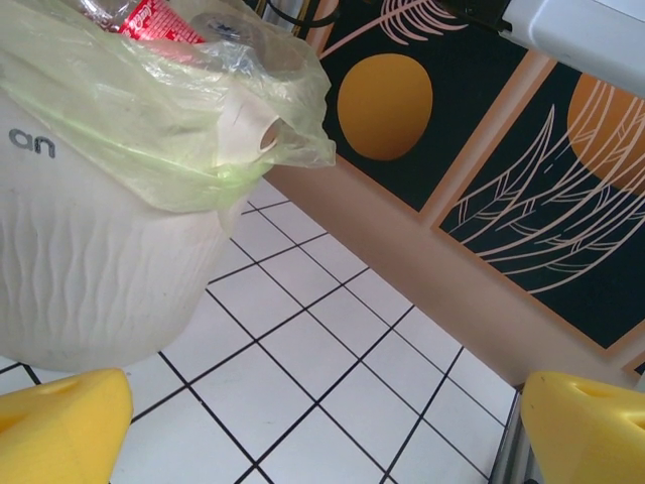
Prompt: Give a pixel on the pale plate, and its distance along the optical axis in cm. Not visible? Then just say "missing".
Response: missing

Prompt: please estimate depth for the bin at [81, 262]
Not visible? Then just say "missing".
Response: approximately 26.9cm

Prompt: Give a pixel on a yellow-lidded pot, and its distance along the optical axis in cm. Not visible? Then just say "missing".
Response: missing

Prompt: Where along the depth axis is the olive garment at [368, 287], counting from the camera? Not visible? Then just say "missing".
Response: missing

